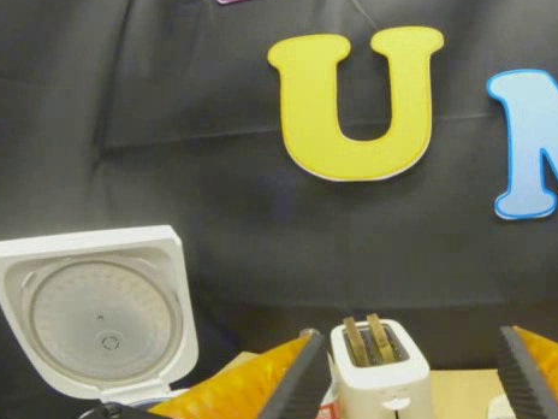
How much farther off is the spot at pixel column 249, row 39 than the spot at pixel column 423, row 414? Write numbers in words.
thirty centimetres
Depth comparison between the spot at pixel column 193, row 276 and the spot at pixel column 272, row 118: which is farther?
the spot at pixel column 193, row 276
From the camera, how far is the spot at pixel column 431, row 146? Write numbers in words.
sixty-eight centimetres
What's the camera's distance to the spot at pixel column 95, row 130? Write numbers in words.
ninety-four centimetres
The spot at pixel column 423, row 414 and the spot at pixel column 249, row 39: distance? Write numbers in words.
ninety-two centimetres
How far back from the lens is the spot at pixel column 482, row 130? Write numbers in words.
sixty-four centimetres
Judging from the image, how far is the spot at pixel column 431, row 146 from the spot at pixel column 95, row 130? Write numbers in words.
eighty-five centimetres
